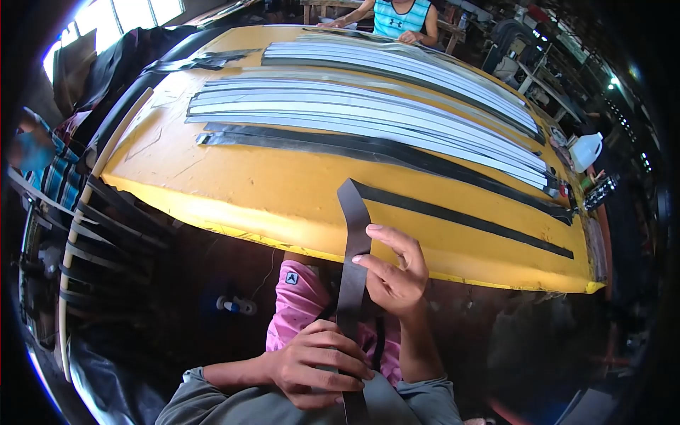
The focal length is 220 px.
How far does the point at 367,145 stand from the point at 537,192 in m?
0.58

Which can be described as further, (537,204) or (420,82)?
(420,82)

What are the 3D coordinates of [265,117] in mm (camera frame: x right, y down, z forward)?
(-180, -274, 487)

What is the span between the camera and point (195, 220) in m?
0.43

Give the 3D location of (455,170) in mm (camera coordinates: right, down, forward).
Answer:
(295, -133, 470)

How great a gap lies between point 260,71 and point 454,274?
857 mm

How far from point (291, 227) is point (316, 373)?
0.937 ft

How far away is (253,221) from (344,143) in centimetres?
26.7

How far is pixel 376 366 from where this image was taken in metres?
0.44

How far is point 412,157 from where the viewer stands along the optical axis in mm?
473

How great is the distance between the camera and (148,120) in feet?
1.59

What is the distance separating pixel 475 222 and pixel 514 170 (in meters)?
0.28

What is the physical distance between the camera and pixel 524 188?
473 millimetres

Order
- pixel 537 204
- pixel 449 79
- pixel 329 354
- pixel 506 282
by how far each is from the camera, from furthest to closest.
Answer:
1. pixel 449 79
2. pixel 537 204
3. pixel 506 282
4. pixel 329 354

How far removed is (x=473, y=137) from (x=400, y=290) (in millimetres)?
515

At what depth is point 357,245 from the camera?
25.3cm

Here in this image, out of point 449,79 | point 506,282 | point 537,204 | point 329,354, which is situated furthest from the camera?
point 449,79

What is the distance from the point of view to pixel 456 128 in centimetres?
48.4

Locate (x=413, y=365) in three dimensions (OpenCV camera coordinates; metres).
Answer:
(0.138, 0.253, 0.313)

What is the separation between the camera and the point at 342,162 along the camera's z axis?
460 mm

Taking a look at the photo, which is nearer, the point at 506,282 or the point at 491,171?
the point at 506,282

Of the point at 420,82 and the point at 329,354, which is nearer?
the point at 329,354

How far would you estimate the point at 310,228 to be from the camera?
417 millimetres
